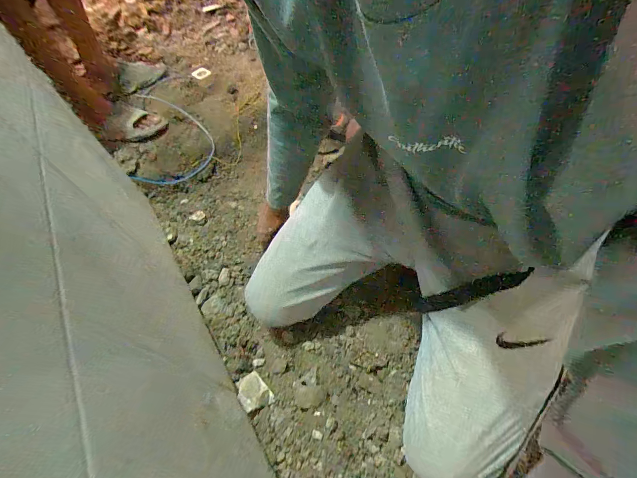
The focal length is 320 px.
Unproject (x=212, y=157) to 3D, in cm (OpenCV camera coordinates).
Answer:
(-33.8, -26.0, 101.0)

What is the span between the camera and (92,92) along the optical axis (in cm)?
102.5

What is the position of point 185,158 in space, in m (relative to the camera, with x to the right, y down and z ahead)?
(-0.421, -0.256, 1.005)

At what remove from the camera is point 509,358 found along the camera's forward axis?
0.39m

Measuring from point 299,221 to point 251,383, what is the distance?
0.31 m

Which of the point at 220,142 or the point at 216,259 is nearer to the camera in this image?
the point at 216,259

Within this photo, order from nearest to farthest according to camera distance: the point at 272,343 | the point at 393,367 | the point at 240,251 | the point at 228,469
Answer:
the point at 228,469 → the point at 393,367 → the point at 272,343 → the point at 240,251

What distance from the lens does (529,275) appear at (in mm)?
387

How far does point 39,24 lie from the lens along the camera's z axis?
1.02 metres

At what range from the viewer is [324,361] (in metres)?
0.60

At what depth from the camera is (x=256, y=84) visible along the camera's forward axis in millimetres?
1180

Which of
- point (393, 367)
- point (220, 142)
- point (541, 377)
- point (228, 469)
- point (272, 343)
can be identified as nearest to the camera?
point (541, 377)

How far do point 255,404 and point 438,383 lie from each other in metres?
0.32

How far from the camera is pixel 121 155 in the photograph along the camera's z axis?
37.55 inches

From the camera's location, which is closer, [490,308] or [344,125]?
[490,308]

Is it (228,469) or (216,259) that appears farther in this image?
(216,259)

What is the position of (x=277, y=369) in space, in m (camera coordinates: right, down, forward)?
(-0.079, 0.252, 0.615)

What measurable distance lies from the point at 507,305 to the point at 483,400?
0.401 feet

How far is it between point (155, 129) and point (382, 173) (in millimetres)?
886

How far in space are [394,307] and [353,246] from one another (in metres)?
0.19

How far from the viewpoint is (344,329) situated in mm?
632

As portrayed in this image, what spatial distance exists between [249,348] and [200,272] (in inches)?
9.01

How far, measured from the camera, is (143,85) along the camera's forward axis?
1.23m
